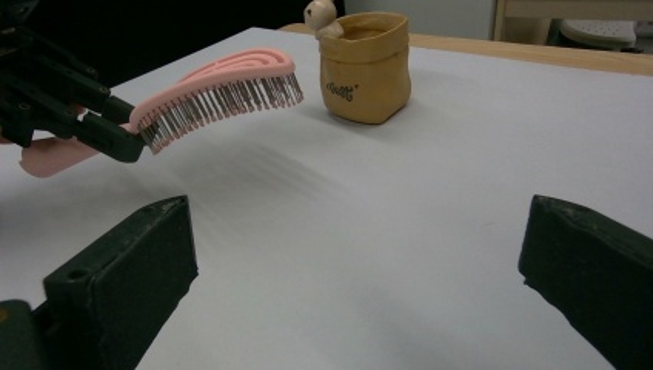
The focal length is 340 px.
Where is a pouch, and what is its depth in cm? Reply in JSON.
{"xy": [365, 65], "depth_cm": 26.7}
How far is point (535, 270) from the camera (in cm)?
8.7
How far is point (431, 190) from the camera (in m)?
0.227
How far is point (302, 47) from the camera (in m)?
0.517
